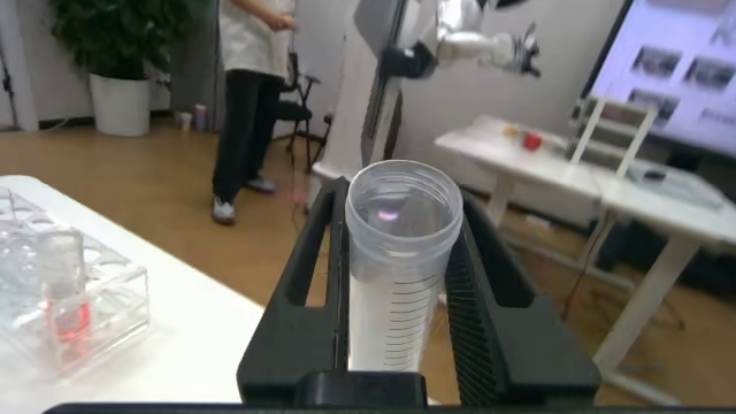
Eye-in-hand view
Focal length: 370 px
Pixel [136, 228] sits 1.75 meters from the camera.
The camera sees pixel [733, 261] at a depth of 2.42 meters.
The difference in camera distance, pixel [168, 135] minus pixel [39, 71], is 0.55 meters.
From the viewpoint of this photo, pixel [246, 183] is 2.38 meters away.
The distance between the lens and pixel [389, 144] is 3.01 meters.
